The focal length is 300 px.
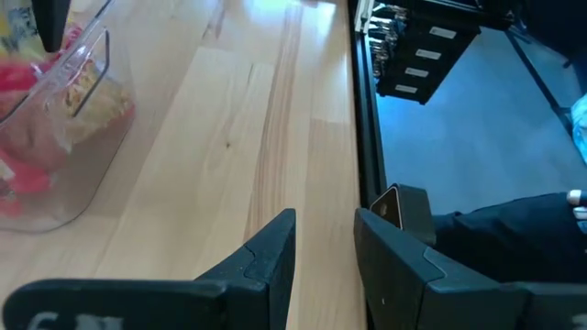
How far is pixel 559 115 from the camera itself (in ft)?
6.18

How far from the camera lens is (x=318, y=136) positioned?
30.8cm

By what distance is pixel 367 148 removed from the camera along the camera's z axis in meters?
0.30

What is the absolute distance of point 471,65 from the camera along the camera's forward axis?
2054 millimetres

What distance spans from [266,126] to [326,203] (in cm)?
9.9

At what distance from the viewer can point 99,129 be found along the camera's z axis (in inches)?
10.45

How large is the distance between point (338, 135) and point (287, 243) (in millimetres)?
246

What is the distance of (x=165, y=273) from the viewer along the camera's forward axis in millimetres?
209

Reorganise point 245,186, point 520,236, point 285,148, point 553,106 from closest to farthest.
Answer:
point 245,186 → point 285,148 → point 520,236 → point 553,106

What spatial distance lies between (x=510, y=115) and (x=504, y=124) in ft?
0.41

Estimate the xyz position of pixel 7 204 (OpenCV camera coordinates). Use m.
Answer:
(-0.212, 0.027, 0.216)

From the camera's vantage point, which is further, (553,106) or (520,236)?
(553,106)

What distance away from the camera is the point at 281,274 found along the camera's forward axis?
2.81 inches

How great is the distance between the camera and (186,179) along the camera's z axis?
253 millimetres

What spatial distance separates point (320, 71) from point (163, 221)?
0.25 metres

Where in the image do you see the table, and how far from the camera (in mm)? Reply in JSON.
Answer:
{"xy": [229, 146], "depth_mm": 280}

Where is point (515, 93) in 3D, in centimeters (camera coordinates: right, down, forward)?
(145.6, -50.0, 195.3)
